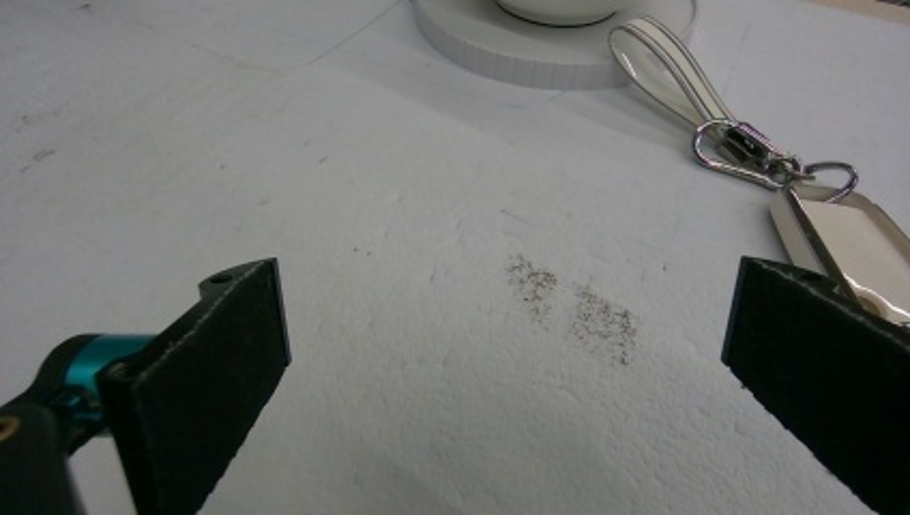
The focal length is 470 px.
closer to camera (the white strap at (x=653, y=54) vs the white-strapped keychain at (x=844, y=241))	white-strapped keychain
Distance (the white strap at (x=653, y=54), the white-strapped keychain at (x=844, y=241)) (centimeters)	12.1
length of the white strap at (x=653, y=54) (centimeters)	6.0
